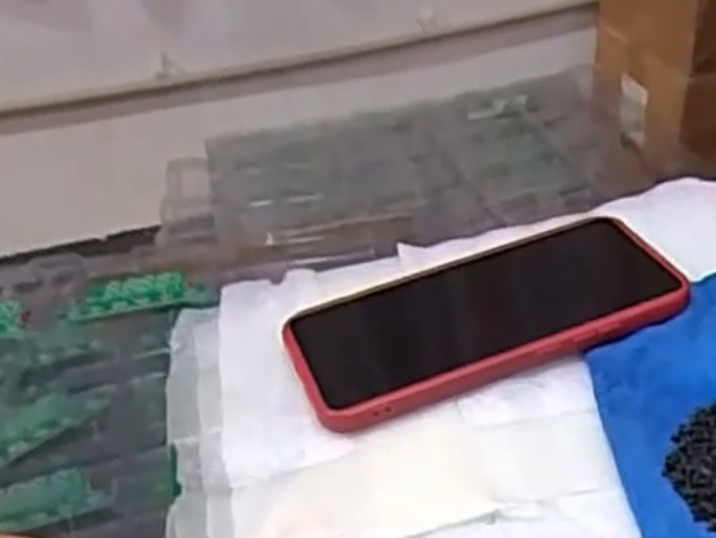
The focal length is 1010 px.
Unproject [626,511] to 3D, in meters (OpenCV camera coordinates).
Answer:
(0.093, 0.084, 0.337)

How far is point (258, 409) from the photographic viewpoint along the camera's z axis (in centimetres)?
41.8

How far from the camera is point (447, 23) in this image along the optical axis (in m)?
1.734

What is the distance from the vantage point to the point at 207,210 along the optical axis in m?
1.645

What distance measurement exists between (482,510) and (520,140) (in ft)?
4.373

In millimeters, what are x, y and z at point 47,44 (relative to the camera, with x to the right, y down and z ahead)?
(-461, -334, 1602)

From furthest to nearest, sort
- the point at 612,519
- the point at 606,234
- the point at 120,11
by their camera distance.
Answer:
the point at 120,11, the point at 606,234, the point at 612,519

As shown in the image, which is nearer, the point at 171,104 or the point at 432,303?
the point at 432,303

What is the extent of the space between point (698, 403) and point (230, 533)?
0.178 meters

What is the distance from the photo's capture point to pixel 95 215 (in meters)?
1.694

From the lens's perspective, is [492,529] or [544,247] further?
[544,247]

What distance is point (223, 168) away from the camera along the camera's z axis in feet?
5.433

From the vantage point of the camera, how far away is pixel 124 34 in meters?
1.625

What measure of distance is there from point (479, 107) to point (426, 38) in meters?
0.152

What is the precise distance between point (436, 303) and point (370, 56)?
1349 mm

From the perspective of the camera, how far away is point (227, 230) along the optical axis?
1640 millimetres

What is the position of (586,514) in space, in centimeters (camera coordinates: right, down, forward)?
(8.0, 8.6, 34.2)

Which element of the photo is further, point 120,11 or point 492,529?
point 120,11

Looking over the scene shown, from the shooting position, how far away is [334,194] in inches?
64.03

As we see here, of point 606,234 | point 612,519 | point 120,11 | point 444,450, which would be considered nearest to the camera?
point 612,519

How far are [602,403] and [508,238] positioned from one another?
12.3 cm

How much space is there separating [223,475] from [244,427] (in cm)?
2.5

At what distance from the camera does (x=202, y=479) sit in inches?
15.49
